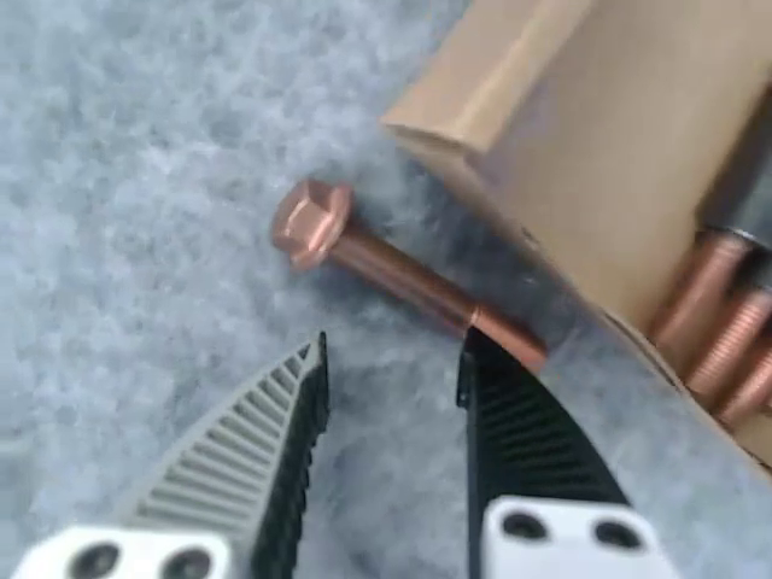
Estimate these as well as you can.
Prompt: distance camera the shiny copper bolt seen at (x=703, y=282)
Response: The camera is 156 millimetres from the shiny copper bolt seen at (x=703, y=282).

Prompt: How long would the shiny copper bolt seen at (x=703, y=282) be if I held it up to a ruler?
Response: It measures roughly 38 millimetres.

